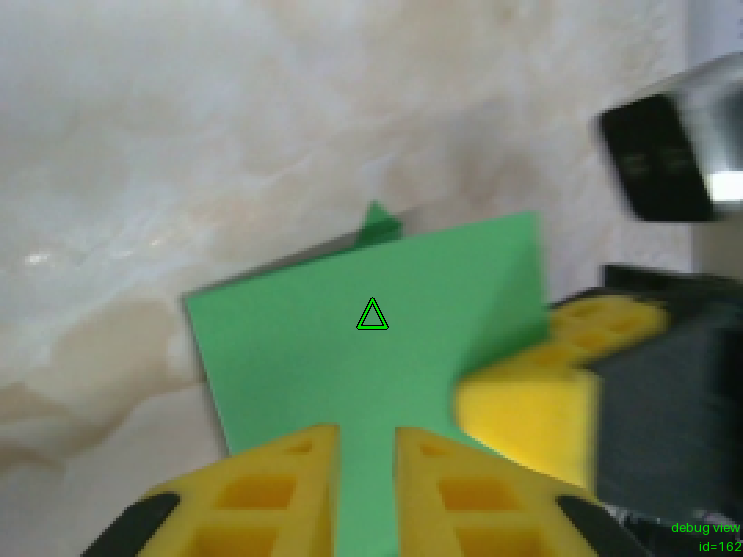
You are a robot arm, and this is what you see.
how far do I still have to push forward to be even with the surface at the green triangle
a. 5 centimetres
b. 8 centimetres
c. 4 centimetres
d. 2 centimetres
c
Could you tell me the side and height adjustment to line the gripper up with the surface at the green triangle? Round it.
Right 0 centimetres, then up 1 centimetre
